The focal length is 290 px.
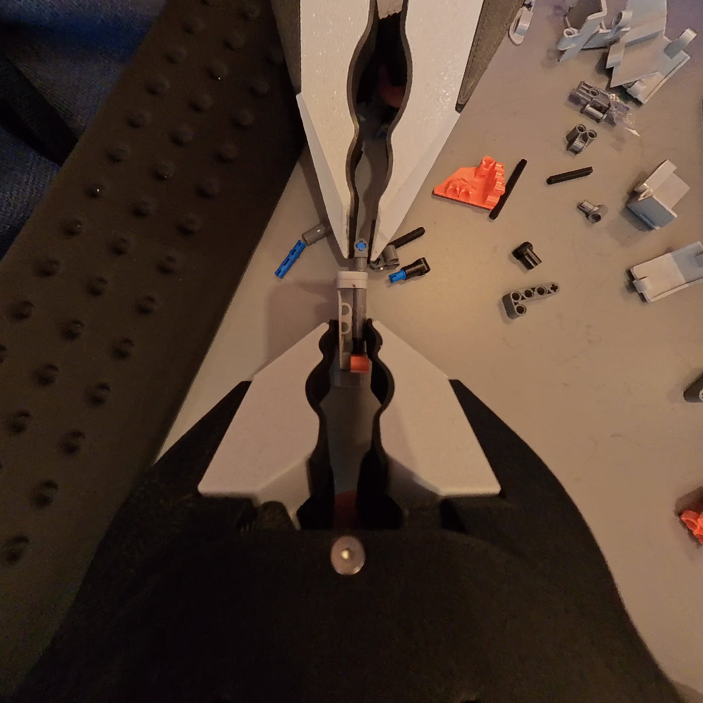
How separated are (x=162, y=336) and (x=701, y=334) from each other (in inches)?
12.17

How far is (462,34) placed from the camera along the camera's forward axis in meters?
0.102

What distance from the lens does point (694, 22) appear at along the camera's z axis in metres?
0.225

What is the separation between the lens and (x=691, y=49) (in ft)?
0.724

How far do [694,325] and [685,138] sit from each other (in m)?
0.137

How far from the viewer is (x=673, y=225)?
19.5 centimetres

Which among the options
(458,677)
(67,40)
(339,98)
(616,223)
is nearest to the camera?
(458,677)

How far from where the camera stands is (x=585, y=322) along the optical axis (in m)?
0.178

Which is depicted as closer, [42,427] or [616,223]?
[42,427]

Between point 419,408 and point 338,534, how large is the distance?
42mm

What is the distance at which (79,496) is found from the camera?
4.81 inches

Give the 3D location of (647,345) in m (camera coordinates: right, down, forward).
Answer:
(0.180, -0.003, 0.179)

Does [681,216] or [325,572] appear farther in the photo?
[681,216]

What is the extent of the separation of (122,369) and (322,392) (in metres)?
0.096

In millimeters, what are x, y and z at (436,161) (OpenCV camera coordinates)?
(54, -121, 187)

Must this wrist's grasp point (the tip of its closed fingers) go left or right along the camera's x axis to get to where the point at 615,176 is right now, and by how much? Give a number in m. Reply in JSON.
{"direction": "right", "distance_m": 0.176}

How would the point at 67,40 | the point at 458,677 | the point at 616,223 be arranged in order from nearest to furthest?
the point at 458,677 → the point at 67,40 → the point at 616,223

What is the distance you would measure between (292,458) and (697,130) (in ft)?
1.135

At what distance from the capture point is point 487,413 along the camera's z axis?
0.083m

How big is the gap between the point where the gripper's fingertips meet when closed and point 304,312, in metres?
0.030

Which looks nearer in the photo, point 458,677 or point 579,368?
point 458,677

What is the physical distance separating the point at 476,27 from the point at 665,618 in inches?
11.19

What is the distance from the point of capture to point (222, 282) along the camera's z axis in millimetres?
151

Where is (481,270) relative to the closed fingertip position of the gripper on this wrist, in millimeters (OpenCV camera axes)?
(78, -34, 26)

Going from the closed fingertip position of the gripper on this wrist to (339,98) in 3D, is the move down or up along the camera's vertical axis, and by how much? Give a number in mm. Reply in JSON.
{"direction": "up", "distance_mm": 82}

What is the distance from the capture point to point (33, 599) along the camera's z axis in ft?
0.378

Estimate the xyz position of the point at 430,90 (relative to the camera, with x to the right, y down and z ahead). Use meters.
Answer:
(0.029, -0.097, 0.109)
